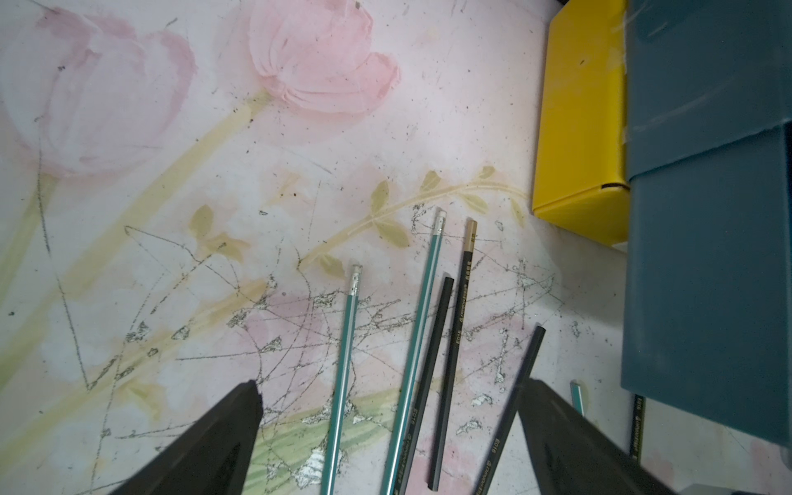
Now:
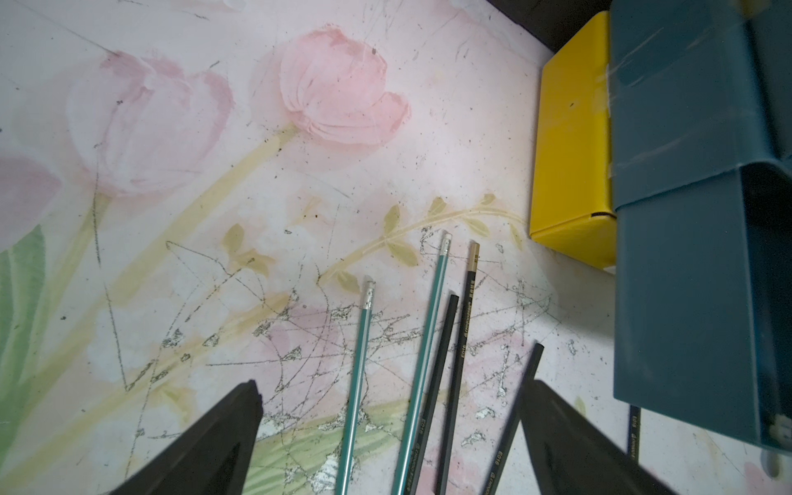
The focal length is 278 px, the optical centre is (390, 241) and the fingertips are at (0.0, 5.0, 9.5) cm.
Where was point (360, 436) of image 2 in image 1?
[347, 428]
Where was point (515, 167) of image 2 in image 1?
[518, 136]
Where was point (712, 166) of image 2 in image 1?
[749, 124]
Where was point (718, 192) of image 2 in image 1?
[755, 155]
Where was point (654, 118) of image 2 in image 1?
[679, 71]
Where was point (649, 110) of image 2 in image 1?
[673, 62]
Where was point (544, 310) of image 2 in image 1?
[547, 291]
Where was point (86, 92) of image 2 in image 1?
[21, 57]
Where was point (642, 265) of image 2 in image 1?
[659, 241]
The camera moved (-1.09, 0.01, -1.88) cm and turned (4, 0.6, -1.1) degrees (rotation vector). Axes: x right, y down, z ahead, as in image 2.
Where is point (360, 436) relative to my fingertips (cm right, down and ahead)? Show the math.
Match in image 1: (347, 428)
Lens distortion: small
Without the rotation = (347, 428) rotated by (-4, -0.6, 1.1) degrees = (338, 457)
Disparity in x = 338 − 360 = -22 px
Pixels from centre = 338 − 390 = -52 px
Depth = (focal length × move right − pixels from centre × move ahead) / disparity = (278 × (-1.09) − (-52) × (-1.88)) / (-22) = (-303.02 − 97.76) / (-22) = -400.78 / (-22) = 18.2 cm
Right of the camera ≈ -2.0 cm
Down from the camera ≈ 12.0 cm
From the fingertips = (right, down, depth) − fingertips = (-2.0, 12.0, 18.2) − (0.0, 5.0, 9.5) = (-2.0, 7.0, 8.7) cm
Between the fingers? no
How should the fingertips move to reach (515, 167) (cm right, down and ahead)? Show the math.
Match in image 1: (518, 136)
Lens distortion: small
Without the rotation = (518, 136) rotated by (-4, -0.6, 1.1) degrees = (513, 160)
Disparity in y = 160 − 167 = -7 px, too small to triangulate
Depth by eye ≈ 28.9 cm
Right of the camera ≈ 13.1 cm
Down from the camera ≈ -7.2 cm
From the fingertips = (right, down, depth) − fingertips = (13.1, -7.2, 28.9) − (0.0, 5.0, 9.5) = (13.1, -12.2, 19.4) cm
Between the fingers? no
